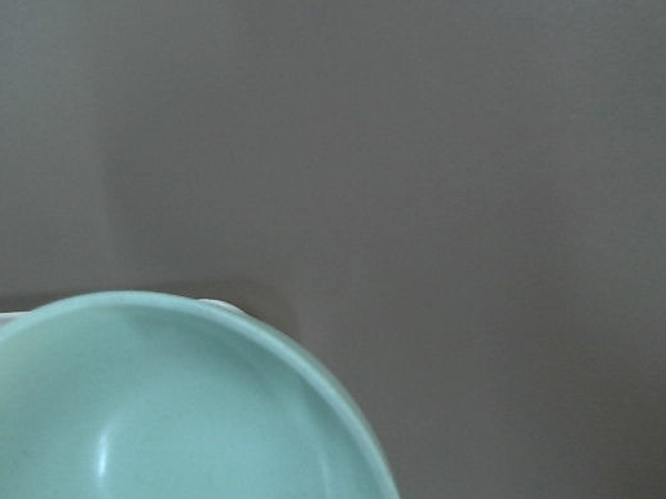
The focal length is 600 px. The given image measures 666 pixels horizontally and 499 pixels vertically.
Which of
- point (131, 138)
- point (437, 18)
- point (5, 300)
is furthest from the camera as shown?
point (5, 300)

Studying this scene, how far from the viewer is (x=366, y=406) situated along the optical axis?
321 mm

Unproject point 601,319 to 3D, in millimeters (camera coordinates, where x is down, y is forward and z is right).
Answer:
(34, 282, 128)

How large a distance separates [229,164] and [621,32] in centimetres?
20.9

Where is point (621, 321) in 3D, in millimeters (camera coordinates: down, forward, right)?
(34, 279, 136)

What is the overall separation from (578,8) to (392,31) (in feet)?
0.29

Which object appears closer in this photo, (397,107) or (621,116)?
(621,116)

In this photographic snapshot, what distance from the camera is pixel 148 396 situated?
19.8cm

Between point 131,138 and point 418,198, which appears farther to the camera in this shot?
point 131,138

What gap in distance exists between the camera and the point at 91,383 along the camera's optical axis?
19.7 cm

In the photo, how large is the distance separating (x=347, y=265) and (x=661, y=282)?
15.1cm

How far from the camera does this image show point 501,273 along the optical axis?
11.60 inches

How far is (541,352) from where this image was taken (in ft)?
0.96

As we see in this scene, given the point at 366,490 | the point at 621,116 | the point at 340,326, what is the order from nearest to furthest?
the point at 366,490 → the point at 621,116 → the point at 340,326

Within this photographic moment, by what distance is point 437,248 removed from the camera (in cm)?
30.3

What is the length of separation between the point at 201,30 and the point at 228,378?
217mm

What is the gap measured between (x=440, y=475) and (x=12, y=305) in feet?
0.93

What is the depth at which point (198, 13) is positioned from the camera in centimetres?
33.2

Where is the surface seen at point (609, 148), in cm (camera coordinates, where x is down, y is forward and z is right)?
(-4.7, 27.3, 12.9)

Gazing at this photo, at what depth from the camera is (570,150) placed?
10.97 inches

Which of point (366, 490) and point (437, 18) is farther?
point (437, 18)

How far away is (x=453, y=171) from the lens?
0.974 ft

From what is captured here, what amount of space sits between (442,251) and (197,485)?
0.16 meters
